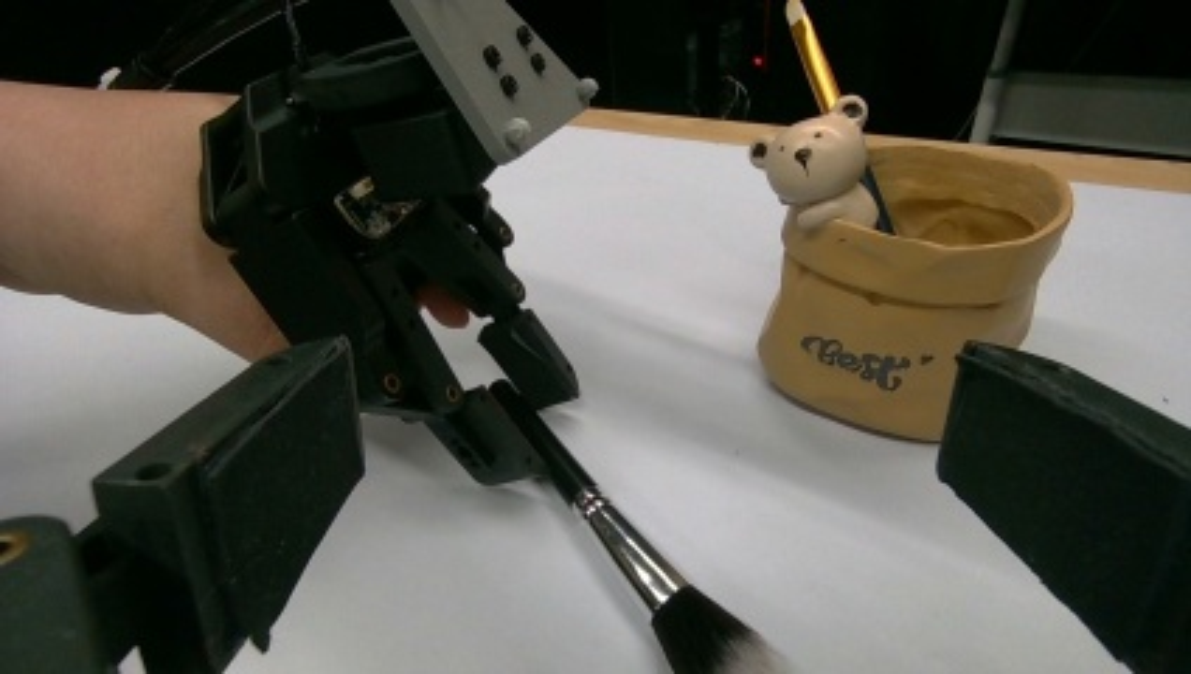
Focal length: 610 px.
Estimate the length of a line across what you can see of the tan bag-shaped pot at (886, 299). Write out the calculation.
Actual span ≈ 9.7 cm
Edges: (859, 425), (950, 151)
Span in pixels = √((950 - 859)² + (425 - 151)²) = 289 px
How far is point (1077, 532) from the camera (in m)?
0.070
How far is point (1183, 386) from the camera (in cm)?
20.9
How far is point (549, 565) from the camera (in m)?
0.188
